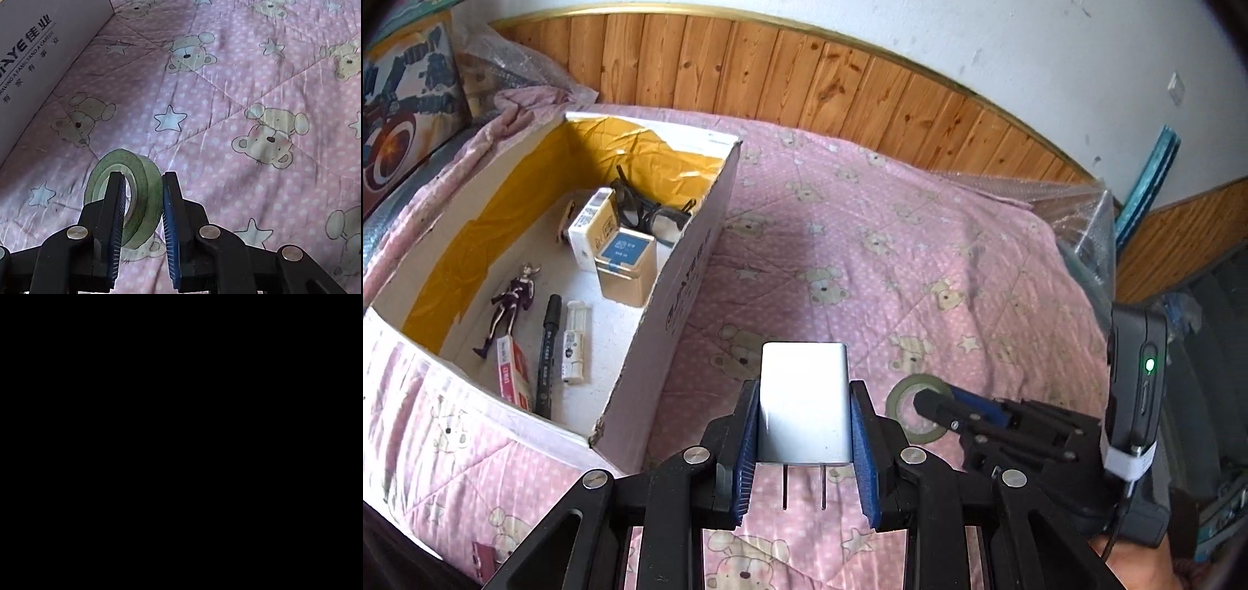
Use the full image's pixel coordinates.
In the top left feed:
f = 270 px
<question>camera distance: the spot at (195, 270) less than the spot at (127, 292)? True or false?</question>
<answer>True</answer>
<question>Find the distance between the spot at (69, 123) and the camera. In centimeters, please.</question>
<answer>25.6</answer>
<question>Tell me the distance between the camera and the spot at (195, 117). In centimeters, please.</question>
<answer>23.9</answer>
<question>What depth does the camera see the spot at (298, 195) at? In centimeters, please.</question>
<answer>19.3</answer>
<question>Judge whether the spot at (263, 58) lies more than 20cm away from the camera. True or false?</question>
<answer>True</answer>
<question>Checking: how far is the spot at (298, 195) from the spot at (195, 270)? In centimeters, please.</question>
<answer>14.6</answer>
